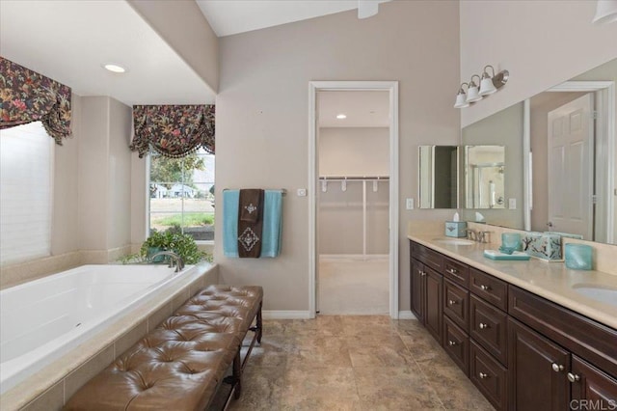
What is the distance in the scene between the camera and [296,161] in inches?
122

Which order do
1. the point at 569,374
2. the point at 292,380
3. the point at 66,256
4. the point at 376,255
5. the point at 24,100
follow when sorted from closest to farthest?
the point at 569,374 < the point at 292,380 < the point at 24,100 < the point at 66,256 < the point at 376,255

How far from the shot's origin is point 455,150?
10.1ft

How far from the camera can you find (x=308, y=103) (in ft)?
10.1

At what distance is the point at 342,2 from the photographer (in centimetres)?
290

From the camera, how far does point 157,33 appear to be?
1.96 m

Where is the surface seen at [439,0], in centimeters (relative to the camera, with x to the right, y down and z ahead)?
(132, -207, 307)

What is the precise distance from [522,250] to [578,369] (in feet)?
3.81

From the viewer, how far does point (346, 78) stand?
10.1 feet

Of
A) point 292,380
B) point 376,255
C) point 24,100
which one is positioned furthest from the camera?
point 376,255

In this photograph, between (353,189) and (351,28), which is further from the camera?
(353,189)

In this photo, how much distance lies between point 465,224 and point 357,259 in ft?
10.5

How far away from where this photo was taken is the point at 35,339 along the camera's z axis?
2146mm

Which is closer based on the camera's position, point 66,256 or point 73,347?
point 73,347

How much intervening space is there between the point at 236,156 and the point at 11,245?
6.44 feet

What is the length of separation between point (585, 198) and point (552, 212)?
0.26 m

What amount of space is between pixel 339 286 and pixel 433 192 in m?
1.90

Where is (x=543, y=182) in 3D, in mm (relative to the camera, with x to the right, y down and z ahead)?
(1560, -151, 2020)

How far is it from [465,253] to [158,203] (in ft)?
10.9

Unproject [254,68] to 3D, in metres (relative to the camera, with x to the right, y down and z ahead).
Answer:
(-0.55, -1.40, 3.10)

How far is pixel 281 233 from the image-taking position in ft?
10.2

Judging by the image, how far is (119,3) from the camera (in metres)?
1.65

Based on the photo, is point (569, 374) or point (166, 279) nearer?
point (569, 374)
